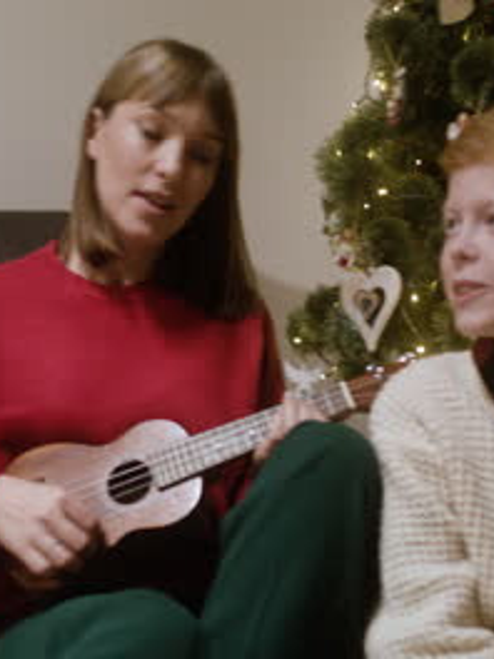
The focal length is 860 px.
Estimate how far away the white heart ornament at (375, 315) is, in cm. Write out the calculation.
Edge pixels: (371, 267), (371, 352)
Physical size ≈ 15.8 cm
Size in pixels = 352 - 267 = 85 px
Distance from the camera = focal length × physical size / size in pixels = 860 × 15.8 / 85 = 159.9 cm
